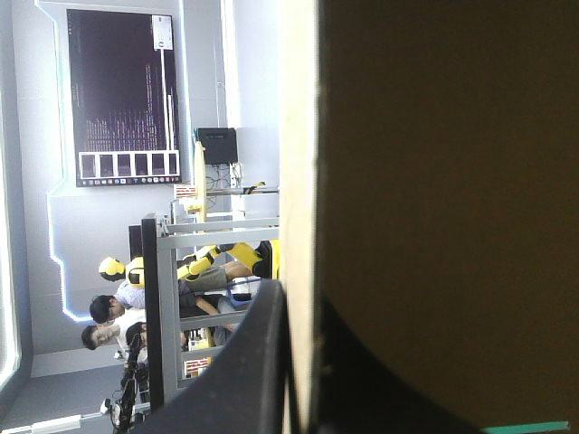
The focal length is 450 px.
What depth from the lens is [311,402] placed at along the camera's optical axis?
6.6cm

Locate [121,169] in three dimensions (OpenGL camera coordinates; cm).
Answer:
(-164.9, 25.3, -450.8)

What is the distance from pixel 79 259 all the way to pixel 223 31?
270.6cm

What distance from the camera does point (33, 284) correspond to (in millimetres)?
4469

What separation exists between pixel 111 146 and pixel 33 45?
1.163 meters

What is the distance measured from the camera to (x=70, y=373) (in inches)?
175.89

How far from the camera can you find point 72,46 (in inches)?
171.54

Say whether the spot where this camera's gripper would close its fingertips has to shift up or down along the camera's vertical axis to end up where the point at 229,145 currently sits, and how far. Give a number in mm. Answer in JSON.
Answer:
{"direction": "up", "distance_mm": 516}

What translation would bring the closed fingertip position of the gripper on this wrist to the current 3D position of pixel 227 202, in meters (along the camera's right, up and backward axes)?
(-0.603, -0.054, -4.466)

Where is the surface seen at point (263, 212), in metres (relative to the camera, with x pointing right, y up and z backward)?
(-0.177, -0.138, -3.530)

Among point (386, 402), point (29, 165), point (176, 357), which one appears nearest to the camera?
point (386, 402)

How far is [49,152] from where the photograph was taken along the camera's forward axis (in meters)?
4.399

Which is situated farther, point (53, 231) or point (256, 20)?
point (53, 231)

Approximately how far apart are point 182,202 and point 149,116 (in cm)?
184.2

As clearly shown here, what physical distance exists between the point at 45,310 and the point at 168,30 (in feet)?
10.020

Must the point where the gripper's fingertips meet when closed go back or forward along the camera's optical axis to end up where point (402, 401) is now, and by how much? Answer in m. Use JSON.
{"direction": "back", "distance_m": 0.055}

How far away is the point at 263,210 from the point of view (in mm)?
3529

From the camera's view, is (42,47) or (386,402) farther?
(42,47)

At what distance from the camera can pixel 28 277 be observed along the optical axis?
4.450 meters

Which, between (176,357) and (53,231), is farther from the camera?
(53,231)

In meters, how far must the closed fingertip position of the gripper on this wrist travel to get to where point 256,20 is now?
3.696

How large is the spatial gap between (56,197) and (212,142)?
163.4 cm

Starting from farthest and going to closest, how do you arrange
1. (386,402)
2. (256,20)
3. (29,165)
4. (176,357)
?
1. (29,165)
2. (256,20)
3. (176,357)
4. (386,402)

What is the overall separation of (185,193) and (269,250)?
0.705 meters

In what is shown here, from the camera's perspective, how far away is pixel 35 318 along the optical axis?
4495 mm

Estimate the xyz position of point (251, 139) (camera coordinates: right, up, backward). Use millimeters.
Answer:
(-302, 475, -3851)

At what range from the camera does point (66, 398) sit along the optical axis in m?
4.092
